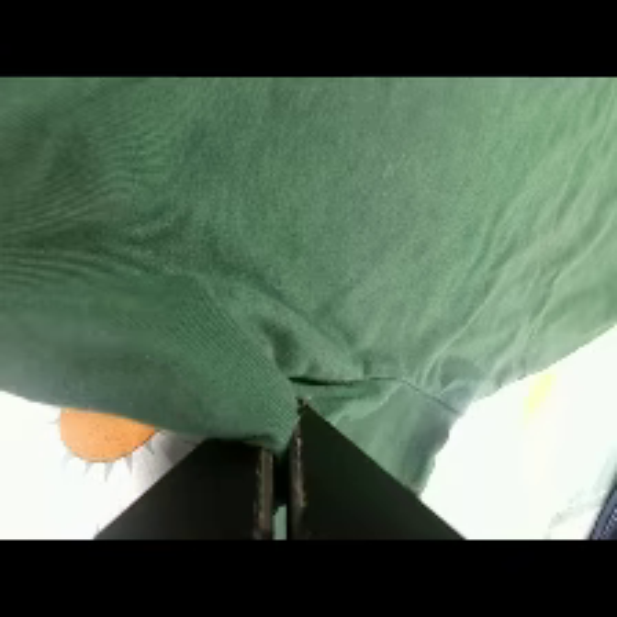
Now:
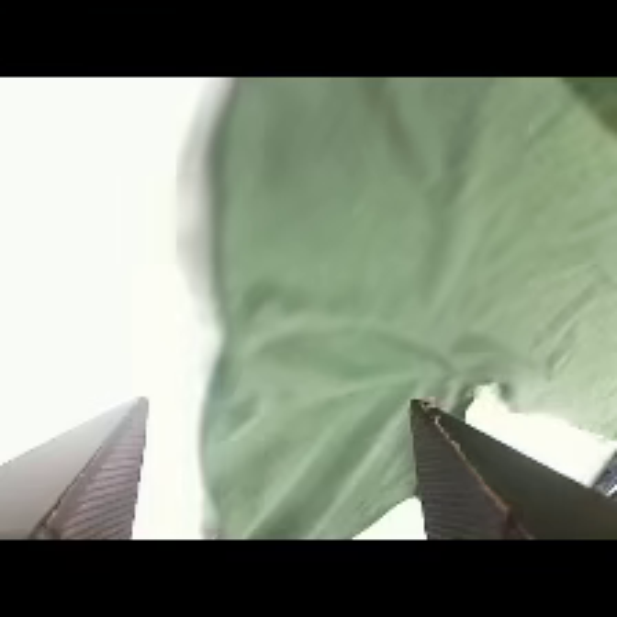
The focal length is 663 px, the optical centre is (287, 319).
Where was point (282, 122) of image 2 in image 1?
out of view
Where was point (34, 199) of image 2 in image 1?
out of view
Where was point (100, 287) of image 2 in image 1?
out of view
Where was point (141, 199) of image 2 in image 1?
out of view
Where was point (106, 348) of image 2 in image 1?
out of view
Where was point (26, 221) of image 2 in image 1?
out of view
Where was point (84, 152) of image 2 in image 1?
out of view
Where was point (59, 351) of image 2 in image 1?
out of view
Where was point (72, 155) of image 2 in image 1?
out of view
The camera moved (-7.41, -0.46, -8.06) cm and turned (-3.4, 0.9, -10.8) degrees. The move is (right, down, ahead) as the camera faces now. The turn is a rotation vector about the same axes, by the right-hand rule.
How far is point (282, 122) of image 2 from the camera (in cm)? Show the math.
Match in image 1: out of view, so can't triangulate
Depth by eye ≈ 20.6 cm
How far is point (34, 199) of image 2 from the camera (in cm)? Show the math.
Match in image 1: out of view, so can't triangulate
Depth by eye ≈ 17.9 cm
